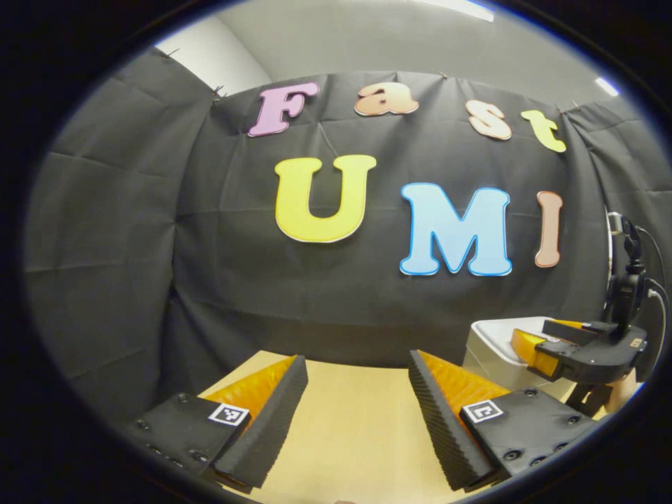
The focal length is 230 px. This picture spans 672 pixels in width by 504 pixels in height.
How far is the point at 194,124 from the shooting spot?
0.856m

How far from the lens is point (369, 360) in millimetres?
712

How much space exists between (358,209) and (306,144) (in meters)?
0.384

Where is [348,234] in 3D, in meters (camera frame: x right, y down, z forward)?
(0.040, -0.064, 0.733)

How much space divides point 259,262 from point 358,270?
14.10 inches

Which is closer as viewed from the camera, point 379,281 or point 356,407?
point 356,407

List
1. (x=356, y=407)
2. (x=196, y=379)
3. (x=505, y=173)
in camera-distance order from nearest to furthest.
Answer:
(x=356, y=407)
(x=505, y=173)
(x=196, y=379)

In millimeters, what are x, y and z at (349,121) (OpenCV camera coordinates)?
(43, -613, 779)

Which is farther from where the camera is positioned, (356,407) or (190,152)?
(190,152)

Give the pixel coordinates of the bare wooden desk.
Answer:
(348,427)

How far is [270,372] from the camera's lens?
0.387 ft

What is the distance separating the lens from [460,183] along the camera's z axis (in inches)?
26.93

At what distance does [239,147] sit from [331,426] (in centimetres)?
118.0

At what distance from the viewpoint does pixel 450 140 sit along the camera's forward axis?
0.694m

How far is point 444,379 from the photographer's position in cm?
9.7

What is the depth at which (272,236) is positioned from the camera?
77.8 centimetres

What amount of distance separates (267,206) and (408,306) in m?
0.643

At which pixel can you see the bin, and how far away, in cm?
(492, 346), 26.9 cm

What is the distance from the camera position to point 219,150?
2.807 ft
